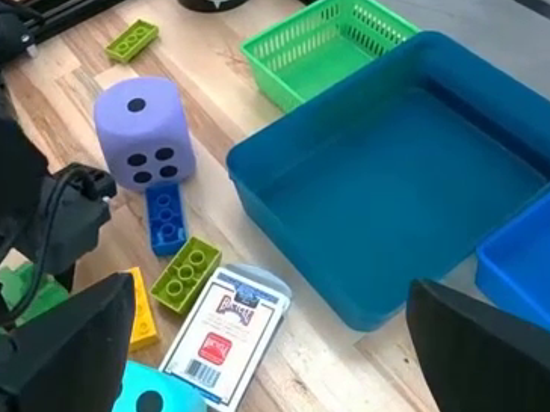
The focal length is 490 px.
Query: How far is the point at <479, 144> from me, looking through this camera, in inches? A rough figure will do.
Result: 20 inches
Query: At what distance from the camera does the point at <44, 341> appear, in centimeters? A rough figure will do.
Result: 7 centimeters
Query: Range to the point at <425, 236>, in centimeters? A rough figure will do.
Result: 45 centimeters
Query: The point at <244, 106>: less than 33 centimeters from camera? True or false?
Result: false
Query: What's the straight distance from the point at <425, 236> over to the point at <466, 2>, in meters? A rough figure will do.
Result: 1.87 meters
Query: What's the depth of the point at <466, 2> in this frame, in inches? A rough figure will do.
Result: 79 inches
